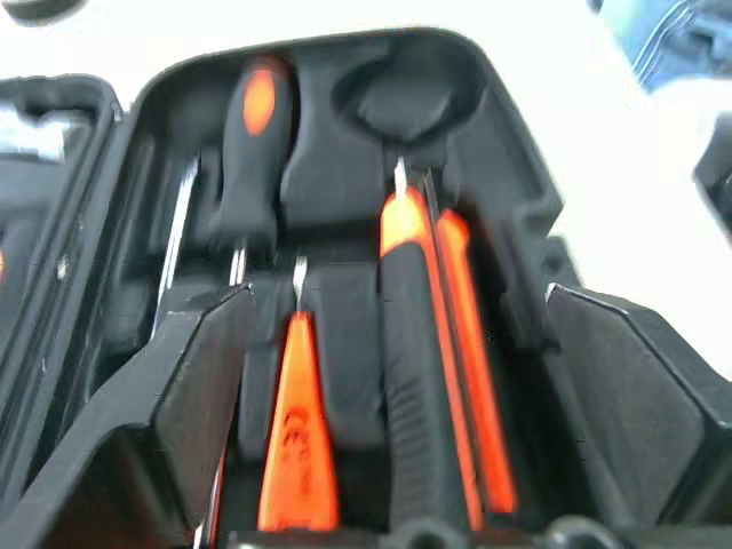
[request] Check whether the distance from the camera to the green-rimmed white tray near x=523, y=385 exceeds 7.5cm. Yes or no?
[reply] green-rimmed white tray not found
[request] Distance of the surface at x=673, y=300 from camera < 34cm? Yes or no?
[reply] yes
